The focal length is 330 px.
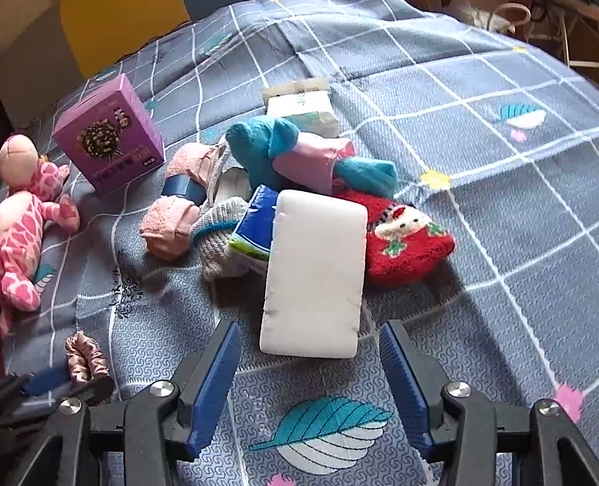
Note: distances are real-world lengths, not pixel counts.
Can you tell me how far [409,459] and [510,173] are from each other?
243mm

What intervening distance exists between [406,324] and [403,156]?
156 millimetres

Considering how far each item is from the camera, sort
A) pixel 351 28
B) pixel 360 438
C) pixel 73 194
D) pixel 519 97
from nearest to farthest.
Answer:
pixel 360 438 → pixel 519 97 → pixel 73 194 → pixel 351 28

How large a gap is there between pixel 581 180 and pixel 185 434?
35.4 centimetres

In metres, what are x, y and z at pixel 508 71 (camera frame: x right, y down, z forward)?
(0.290, -0.241, 0.337)

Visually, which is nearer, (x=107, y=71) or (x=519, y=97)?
(x=519, y=97)

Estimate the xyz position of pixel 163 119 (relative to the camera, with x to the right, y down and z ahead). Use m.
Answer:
(-0.221, -0.199, 0.463)

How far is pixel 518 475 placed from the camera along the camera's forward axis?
52mm

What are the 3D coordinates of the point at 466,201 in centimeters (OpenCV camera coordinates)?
(13.5, -3.3, 23.5)

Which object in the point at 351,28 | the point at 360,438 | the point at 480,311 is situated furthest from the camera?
the point at 351,28

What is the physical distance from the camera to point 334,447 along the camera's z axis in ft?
0.528

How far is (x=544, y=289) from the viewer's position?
18.0 cm

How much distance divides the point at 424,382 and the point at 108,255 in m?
0.315

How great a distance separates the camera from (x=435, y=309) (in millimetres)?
197

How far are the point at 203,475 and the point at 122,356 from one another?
11.8 centimetres

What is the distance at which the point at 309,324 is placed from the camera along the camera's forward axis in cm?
17.9

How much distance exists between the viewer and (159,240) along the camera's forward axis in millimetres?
259

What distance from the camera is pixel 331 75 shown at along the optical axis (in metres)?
0.392

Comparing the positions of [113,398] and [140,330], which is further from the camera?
[140,330]

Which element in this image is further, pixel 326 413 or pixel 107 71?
pixel 107 71

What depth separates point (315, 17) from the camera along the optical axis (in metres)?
0.453

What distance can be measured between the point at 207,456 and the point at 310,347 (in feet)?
0.331

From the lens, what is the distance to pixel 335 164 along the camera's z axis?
9.23 inches
